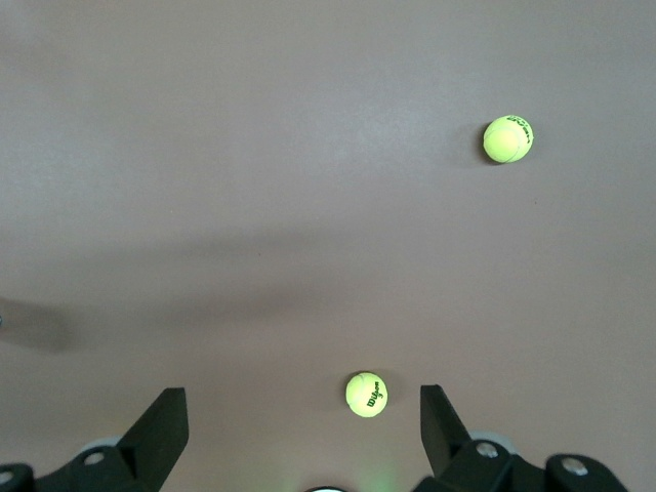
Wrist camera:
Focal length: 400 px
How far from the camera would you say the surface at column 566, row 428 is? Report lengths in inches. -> 27.7 in
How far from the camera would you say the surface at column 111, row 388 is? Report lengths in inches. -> 26.9 in
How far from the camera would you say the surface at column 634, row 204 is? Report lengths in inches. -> 24.6 in
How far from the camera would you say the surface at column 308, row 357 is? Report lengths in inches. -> 26.5 in
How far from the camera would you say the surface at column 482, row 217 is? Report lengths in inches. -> 24.8 in
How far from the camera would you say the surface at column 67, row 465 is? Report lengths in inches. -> 4.1 in
